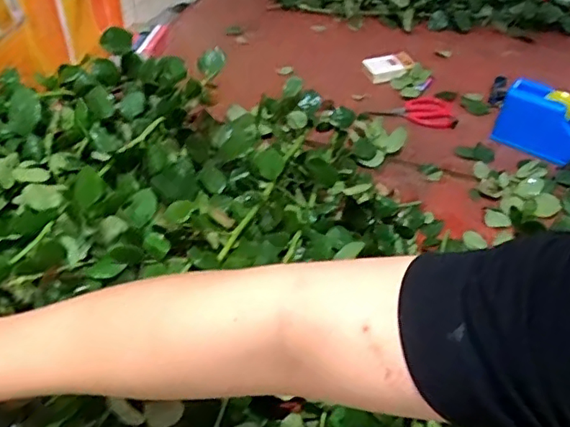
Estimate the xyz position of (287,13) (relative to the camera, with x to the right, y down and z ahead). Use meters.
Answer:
(0.007, -0.512, 1.447)

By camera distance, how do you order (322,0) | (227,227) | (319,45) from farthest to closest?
(322,0) > (319,45) > (227,227)

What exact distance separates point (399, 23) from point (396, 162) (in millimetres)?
596

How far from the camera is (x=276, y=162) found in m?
0.664

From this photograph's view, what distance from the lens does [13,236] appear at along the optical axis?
56.0 centimetres

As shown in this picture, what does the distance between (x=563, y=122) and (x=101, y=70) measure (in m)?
0.734

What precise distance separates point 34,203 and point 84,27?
1.805ft

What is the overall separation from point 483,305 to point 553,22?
149.9 cm

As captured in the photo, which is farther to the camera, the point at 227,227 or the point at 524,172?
the point at 524,172

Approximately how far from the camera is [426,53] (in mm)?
1281

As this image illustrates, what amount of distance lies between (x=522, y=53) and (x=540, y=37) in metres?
0.171

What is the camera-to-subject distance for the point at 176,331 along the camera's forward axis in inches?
11.98

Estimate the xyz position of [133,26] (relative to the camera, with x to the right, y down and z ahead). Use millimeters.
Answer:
(-321, -396, 1212)

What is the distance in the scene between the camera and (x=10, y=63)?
86.1cm

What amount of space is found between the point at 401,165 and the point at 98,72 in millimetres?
498

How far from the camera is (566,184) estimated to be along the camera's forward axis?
0.898 metres

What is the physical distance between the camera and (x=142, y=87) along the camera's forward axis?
2.780 ft

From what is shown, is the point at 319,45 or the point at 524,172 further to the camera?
the point at 319,45

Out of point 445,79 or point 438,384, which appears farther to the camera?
point 445,79

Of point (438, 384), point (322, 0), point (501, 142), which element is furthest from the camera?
point (322, 0)

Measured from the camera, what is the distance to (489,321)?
235mm

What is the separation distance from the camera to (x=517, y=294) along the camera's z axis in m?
0.237

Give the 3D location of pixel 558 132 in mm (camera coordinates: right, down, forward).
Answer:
(462, -137, 941)
